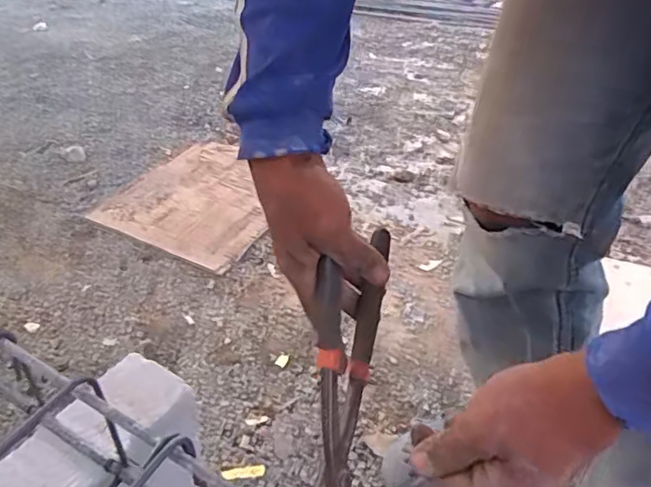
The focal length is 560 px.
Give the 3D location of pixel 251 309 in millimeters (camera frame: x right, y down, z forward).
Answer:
(-143, 121, 1022)

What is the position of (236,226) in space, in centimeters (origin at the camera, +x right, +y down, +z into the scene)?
(-20.2, -3.9, 121.0)

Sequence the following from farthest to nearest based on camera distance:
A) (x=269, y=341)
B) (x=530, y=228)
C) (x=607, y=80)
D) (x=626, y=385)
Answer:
1. (x=269, y=341)
2. (x=530, y=228)
3. (x=607, y=80)
4. (x=626, y=385)

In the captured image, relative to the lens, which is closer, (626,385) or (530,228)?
(626,385)

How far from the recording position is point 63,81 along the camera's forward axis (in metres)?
2.13

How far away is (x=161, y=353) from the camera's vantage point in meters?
0.92

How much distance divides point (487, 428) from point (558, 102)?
26.6 cm

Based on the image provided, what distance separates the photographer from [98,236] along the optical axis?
3.879ft

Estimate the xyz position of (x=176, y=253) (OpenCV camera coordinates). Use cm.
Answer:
(-32.2, 2.0, 114.9)

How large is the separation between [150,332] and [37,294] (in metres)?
0.26

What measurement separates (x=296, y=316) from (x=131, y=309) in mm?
310

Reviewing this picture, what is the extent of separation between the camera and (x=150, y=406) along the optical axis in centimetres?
58.3

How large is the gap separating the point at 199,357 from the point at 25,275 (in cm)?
44.1

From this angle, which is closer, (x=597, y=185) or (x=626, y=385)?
(x=626, y=385)

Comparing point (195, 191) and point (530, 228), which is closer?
point (530, 228)

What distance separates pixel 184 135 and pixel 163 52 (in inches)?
39.59

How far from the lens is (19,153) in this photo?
59.50 inches

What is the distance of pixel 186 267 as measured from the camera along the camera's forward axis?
1.10 m

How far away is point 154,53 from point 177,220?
150.7cm

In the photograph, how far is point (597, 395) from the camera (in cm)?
31.7

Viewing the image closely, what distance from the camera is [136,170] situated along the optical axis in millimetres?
1437

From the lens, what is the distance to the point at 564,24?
0.45 m

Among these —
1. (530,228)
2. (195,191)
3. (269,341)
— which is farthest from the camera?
(195,191)
